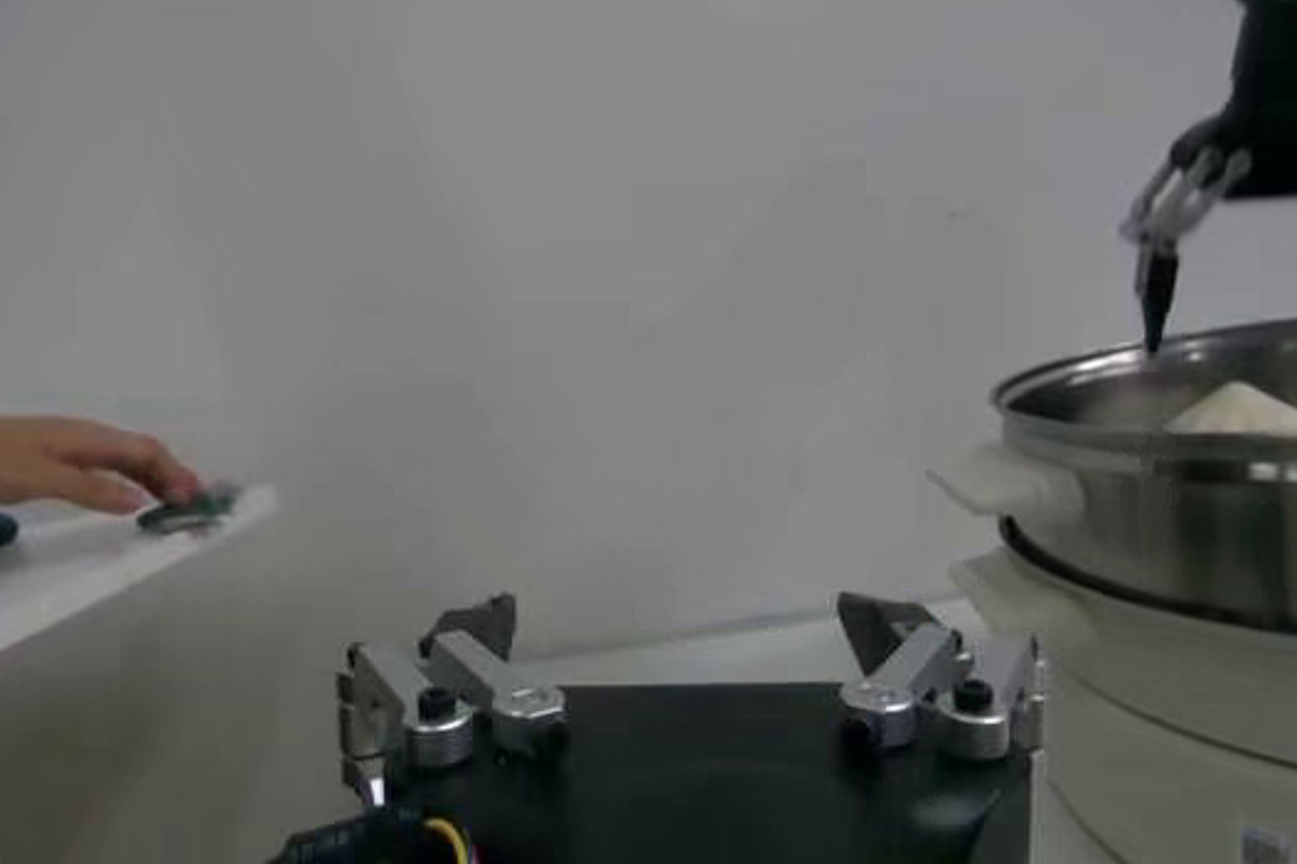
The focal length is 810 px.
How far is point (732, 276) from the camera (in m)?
0.662
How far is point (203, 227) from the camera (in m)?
0.644
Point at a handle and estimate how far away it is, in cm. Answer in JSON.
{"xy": [1005, 486], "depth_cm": 36.0}
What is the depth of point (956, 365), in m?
0.681
